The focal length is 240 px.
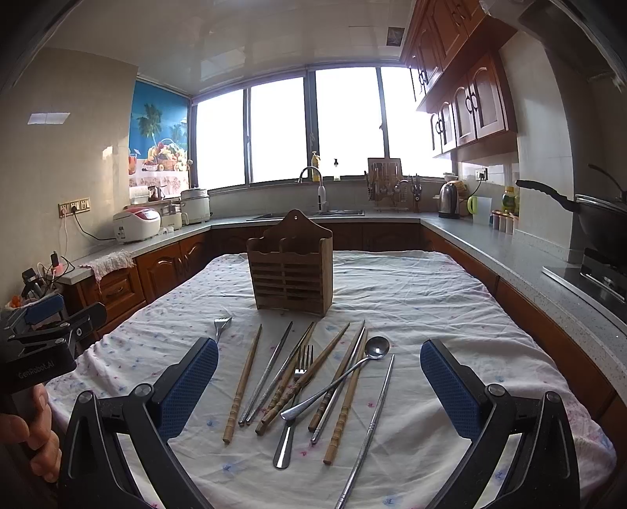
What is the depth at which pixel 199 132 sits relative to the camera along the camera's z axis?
6.939 feet

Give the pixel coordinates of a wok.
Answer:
[600, 219]

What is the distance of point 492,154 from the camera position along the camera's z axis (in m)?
1.141

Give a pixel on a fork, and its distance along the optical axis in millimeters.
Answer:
(296, 395), 250 millimeters

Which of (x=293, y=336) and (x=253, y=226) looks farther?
(x=253, y=226)

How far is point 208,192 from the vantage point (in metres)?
2.220

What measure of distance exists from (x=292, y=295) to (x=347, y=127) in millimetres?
2009

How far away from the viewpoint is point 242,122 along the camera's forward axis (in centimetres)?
202.6

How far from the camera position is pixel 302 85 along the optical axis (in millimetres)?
1833

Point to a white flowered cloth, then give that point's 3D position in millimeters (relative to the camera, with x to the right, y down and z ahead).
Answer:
(412, 297), at (192, 60, 468)

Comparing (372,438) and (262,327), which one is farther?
(262,327)

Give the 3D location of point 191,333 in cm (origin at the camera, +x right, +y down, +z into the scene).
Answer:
(-22.4, 11.5, 37.4)

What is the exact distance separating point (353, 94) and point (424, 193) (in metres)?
1.149

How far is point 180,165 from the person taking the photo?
80.10 inches

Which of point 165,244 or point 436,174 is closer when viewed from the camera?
point 165,244

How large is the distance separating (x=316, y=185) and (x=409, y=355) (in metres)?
1.874

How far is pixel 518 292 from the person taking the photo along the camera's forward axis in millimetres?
398

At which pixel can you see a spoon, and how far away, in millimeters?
(377, 348), 306 millimeters

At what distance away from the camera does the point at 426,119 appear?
1687mm

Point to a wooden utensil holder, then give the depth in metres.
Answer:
(292, 272), 0.421 metres

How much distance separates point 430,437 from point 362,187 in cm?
195.5

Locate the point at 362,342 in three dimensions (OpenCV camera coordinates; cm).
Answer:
(6.5, 10.9, 34.2)
